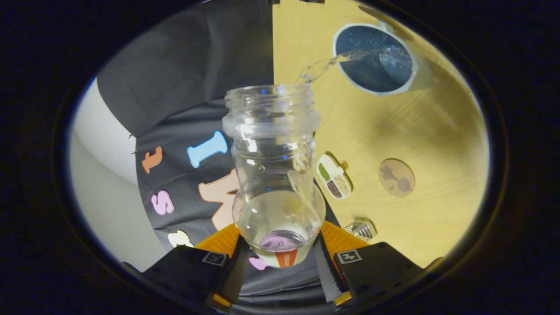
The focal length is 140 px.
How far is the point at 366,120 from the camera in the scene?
0.715 feet

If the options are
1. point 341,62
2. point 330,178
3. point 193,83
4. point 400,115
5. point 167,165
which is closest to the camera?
point 400,115

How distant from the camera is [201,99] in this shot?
876 millimetres

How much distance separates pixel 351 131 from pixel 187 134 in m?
1.09

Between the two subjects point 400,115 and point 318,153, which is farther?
point 318,153

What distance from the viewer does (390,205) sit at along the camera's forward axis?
8.98 inches

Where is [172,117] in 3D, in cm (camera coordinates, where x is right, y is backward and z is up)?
(-96.9, -90.7, 46.0)

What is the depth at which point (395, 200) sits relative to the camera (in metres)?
0.21

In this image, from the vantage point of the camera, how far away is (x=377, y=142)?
21.6cm

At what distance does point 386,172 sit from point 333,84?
0.23 meters

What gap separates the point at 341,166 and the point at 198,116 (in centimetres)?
107.5

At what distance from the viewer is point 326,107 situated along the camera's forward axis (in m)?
0.31

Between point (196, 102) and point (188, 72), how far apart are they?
1.033 ft

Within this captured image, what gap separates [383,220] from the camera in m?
0.26

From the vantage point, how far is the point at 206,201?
0.73m

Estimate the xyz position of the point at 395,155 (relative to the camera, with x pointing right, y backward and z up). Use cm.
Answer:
(18.7, -18.7, 1.4)

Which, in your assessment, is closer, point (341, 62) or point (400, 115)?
point (400, 115)

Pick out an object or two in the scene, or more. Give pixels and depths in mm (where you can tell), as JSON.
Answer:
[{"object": "bottle", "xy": [274, 175]}, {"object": "round cork coaster", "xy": [396, 177], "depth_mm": 197}, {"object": "small square marker", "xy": [348, 256]}, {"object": "yellow wooden table", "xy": [437, 131]}]
